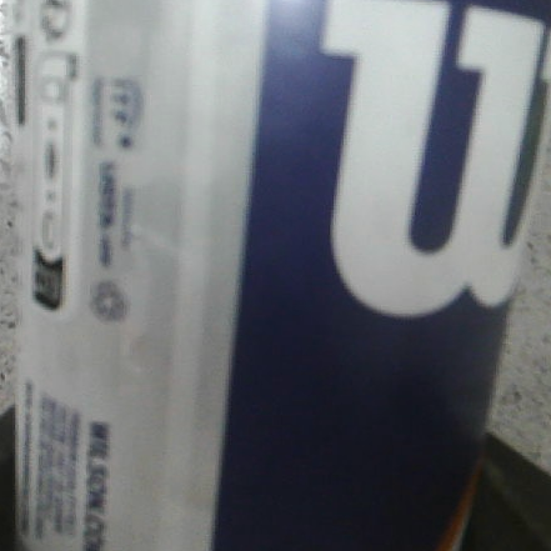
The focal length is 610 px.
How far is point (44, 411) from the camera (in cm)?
8.1
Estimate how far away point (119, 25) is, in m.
0.064
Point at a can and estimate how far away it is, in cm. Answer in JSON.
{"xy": [258, 289], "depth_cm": 6.8}
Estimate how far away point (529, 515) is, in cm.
7.3
